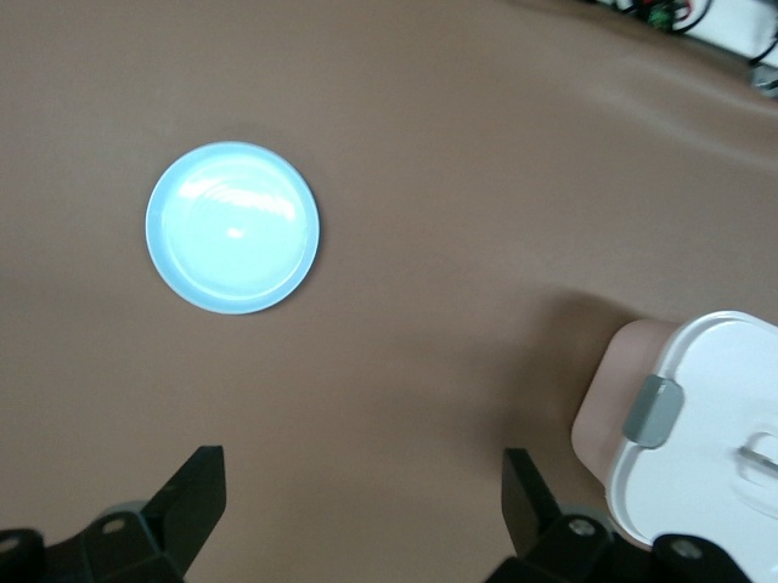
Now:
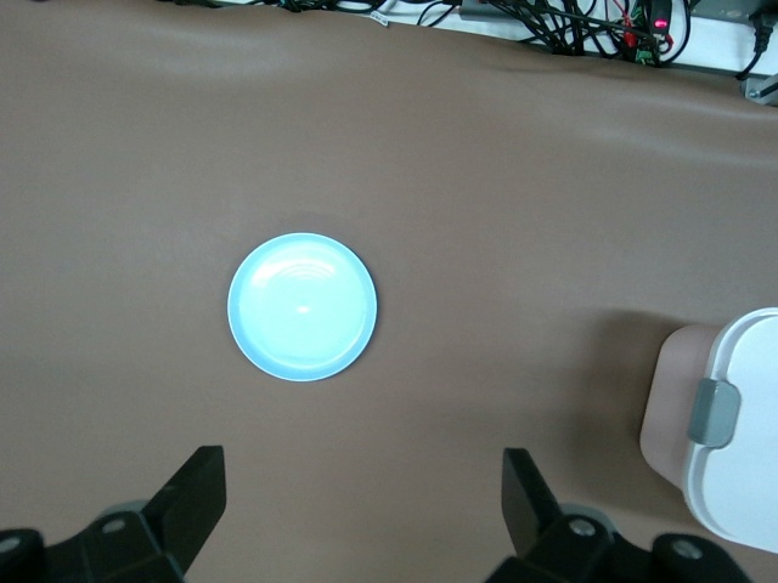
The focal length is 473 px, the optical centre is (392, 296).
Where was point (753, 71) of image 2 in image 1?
[765, 60]
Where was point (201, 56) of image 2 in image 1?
out of view
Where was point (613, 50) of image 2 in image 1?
[627, 4]
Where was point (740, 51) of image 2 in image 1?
[758, 35]
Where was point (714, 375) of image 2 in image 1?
[662, 373]
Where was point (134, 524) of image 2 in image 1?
on the gripper
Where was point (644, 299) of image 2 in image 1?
[605, 284]
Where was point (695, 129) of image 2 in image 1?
[695, 111]
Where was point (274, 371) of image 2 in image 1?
[191, 296]
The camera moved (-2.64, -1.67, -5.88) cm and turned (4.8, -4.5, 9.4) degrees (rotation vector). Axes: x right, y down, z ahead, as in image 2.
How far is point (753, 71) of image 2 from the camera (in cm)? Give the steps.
Same point in image 1: (765, 60)
Lens distortion: small
Without the rotation = (765, 60) rotated by (-4.8, 4.5, -9.4) degrees = (768, 34)
Parallax in y = 34 - 71 = -37 px
Pixels from centre = 34 - 296 = -262 px
Depth = (focal length * move down - pixels from centre * move ahead) / parallax = (473 * (-1.67) - (-262) * (-5.88)) / (-37) = (-789.91 - 1540.56) / (-37) = -2330.47 / (-37) = 63.0 cm
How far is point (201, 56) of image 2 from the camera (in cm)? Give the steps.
Same point in image 1: out of view, so can't triangulate
Depth ≈ 60.6 cm
